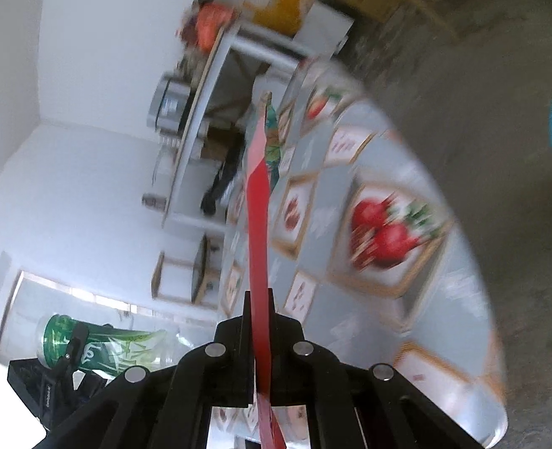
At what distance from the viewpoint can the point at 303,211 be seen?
14.70 inches

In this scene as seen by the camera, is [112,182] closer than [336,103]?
No

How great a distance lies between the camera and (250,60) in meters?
1.679

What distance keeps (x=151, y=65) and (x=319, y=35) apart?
1.479 meters

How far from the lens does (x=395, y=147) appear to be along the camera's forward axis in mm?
281

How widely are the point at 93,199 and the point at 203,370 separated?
242.4cm

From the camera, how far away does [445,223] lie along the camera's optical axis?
19.9 cm

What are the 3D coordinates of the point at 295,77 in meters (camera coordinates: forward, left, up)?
(0.596, -0.057, 0.384)

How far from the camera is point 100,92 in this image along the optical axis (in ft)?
6.238

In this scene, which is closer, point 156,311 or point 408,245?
point 408,245

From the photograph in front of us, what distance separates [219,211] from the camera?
174.9 centimetres

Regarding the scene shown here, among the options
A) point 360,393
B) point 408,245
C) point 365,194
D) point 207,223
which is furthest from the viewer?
point 207,223

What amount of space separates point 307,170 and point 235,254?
34.1cm

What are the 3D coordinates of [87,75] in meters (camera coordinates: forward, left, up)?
(1.698, 1.784, 1.503)

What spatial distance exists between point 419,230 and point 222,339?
18.4cm

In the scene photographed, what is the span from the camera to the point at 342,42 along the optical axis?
1354 millimetres

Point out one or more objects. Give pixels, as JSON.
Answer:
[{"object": "red wrapper", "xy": [257, 194]}]

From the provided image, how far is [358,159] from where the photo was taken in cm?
27.9
